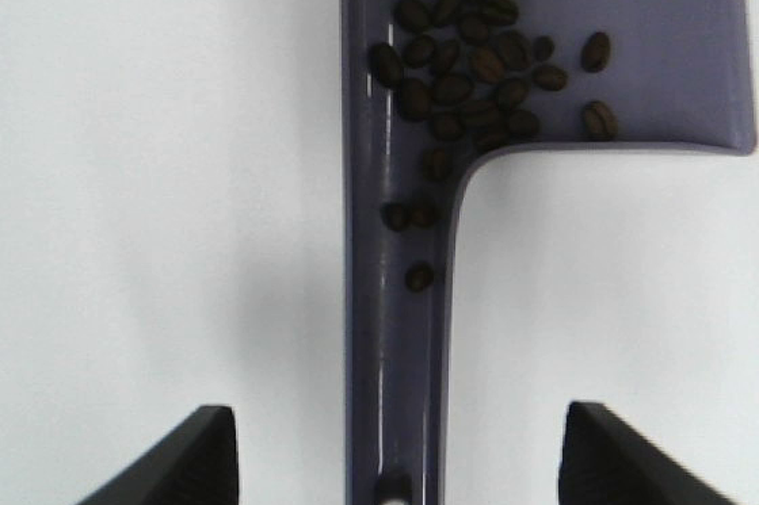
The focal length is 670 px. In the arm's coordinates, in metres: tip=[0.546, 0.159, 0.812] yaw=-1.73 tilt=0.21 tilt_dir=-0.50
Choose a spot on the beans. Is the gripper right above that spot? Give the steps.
Beans: pixel (484, 62)
Spot straight below the gripper: (373, 332)
Offset right in the image: about 0.030 m
Offset up in the image: about 0.080 m
Image right, in the arm's axes = (cos(yaw), sin(yaw)) = (cos(-1.73), sin(-1.73)) = (-0.159, -0.987)
Image up, in the arm's axes = (-sin(yaw), cos(yaw)) = (0.987, -0.159)
Move = offset right * image right + offset up * image up = 0.030 * (-0.159, -0.987) + 0.080 * (0.987, -0.159) = (0.074, -0.042) m
Target = tip + move = (0.546, 0.159) + (0.074, -0.042) = (0.620, 0.117) m
Distance to move = sqrt(0.074^2 + (-0.042)^2) = 0.085 m
Lined up (within 0.02 m)? 0.085 >= 0.02, so no
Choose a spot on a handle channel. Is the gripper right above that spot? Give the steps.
Handle channel: pixel (395, 389)
Spot straight below the gripper: (373, 332)
Offset right in the image: about 0.007 m
Offset up in the image: about -0.017 m
Image right, in the arm's axes = (cos(yaw), sin(yaw)) = (cos(-1.73), sin(-1.73)) = (-0.159, -0.987)
Image up, in the arm's axes = (-sin(yaw), cos(yaw)) = (0.987, -0.159)
Move = offset right * image right + offset up * image up = 0.007 * (-0.159, -0.987) + (-0.017) * (0.987, -0.159) = (-0.018, -0.004) m
Target = tip + move = (0.546, 0.159) + (-0.018, -0.004) = (0.528, 0.155) m
Distance to move = sqrt((-0.018)^2 + (-0.004)^2) = 0.018 m
Lined up (within 0.02 m)? 0.018 < 0.02, so yes
